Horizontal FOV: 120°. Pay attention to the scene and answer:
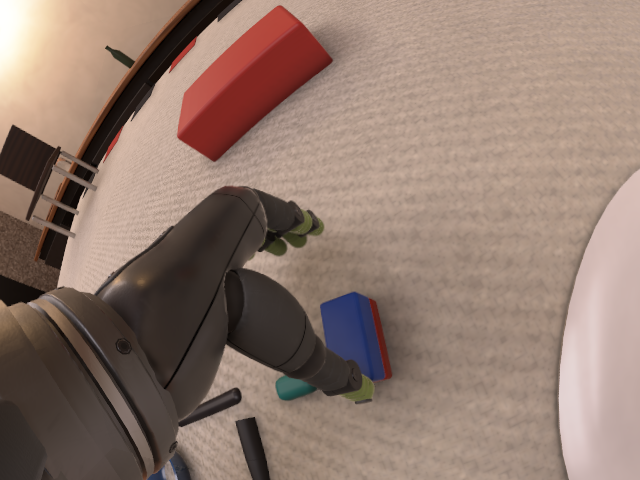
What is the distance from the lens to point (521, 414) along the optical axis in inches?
5.29

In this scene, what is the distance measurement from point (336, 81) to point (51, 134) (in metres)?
4.05

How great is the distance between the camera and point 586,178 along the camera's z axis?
0.15 m

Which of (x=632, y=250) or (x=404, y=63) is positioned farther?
(x=404, y=63)

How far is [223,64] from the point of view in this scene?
40.7 centimetres

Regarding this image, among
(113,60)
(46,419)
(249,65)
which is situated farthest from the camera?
(113,60)

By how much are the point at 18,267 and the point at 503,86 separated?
523.1cm

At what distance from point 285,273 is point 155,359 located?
0.22 m

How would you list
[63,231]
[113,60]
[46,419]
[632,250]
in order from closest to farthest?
[46,419], [632,250], [63,231], [113,60]

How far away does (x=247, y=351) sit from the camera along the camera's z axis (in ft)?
0.33

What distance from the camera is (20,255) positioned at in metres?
2.96

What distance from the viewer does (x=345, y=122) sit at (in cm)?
31.0

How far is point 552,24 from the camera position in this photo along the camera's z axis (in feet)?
0.64

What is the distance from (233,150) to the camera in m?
0.43

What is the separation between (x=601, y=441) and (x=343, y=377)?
16.0 centimetres

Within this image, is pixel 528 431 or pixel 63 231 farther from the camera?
pixel 63 231

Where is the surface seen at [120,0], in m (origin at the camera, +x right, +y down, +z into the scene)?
(-1.880, -2.257, 1.821)

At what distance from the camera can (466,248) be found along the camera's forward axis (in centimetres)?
19.4

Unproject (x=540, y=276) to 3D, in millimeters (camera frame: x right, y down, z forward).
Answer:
(139, 23, 158)

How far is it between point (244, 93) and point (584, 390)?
1.513ft

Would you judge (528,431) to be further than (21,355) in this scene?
Yes

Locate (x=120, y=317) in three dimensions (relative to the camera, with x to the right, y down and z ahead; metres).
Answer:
(-0.049, 0.019, 0.063)

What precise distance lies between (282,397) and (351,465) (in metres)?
0.08
